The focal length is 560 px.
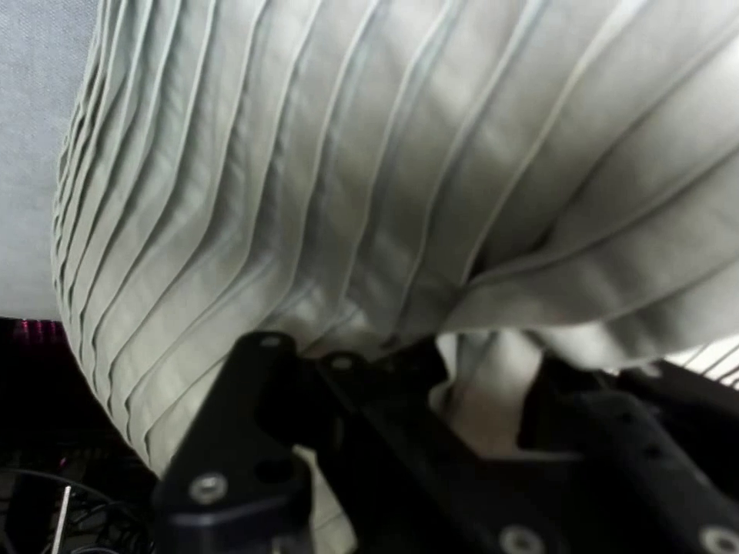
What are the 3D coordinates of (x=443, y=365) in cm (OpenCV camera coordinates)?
(1.6, 2.0, 12.6)

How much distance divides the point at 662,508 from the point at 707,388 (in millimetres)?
49

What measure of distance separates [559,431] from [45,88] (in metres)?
0.30

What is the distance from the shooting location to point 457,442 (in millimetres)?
91

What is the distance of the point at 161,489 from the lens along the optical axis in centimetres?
8.3

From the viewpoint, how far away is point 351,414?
0.10 metres

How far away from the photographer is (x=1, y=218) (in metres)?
0.35

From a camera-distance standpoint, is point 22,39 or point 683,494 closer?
point 683,494

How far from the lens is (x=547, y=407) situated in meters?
0.12

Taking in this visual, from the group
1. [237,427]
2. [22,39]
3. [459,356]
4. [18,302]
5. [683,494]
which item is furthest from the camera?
[18,302]

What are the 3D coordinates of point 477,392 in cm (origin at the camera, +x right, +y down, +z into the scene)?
(2.0, 2.1, 10.3)

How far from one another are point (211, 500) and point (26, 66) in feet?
0.92

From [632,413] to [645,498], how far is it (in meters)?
0.02

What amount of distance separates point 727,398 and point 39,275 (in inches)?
16.16

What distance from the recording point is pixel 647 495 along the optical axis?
7.8cm

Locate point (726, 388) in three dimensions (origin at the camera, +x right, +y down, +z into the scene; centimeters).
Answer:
(7.2, 2.3, 11.4)

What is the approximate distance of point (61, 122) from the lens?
0.30 m

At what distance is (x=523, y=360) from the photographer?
0.12 m

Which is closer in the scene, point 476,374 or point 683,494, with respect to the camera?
point 683,494

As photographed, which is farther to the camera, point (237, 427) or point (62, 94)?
point (62, 94)

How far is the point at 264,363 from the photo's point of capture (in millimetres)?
119

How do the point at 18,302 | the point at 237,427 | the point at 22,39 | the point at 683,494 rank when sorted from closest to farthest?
the point at 683,494 < the point at 237,427 < the point at 22,39 < the point at 18,302
